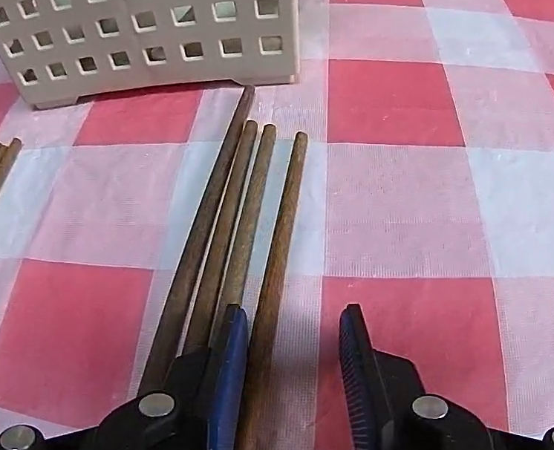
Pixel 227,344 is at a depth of 4.0 inches.
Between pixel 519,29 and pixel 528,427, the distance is 8.4 inches.
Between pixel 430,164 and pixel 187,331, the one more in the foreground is pixel 187,331.
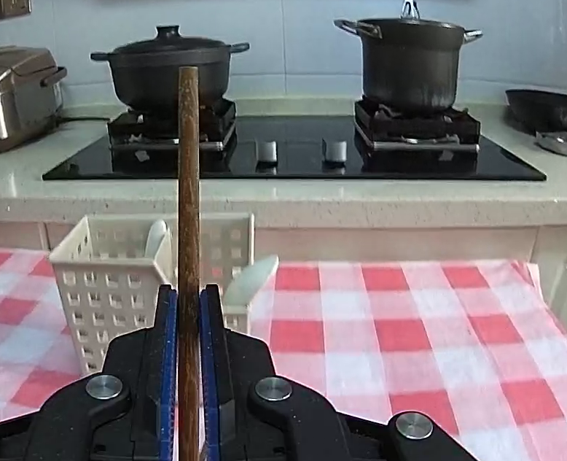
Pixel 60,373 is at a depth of 15.0 inches.
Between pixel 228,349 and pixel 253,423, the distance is 0.9 inches.
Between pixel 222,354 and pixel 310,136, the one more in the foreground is pixel 222,354.
